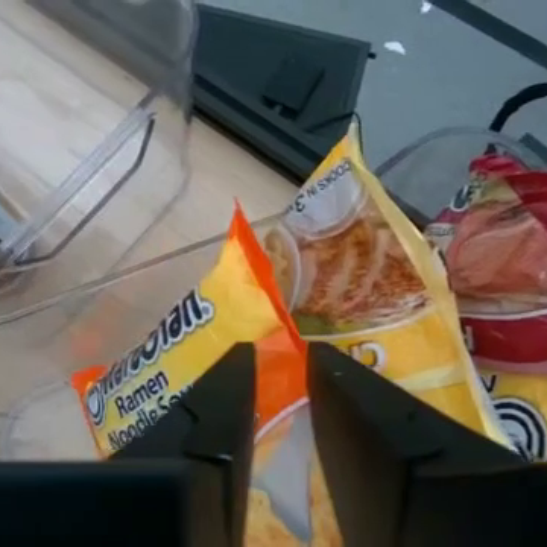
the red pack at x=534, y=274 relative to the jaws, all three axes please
77mm right; 7mm up; 38mm forward
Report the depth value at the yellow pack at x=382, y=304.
approx. 148mm
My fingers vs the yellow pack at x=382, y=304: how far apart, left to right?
35mm right
